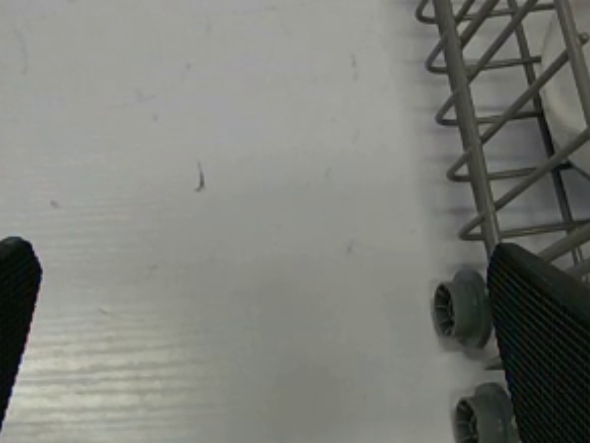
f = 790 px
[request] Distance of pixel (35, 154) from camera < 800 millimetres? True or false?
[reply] true
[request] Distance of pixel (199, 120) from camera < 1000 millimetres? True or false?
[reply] true
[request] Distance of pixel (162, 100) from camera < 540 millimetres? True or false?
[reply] true
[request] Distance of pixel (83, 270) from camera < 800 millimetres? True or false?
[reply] true
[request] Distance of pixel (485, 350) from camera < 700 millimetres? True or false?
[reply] true
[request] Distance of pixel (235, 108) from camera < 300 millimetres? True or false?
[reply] false
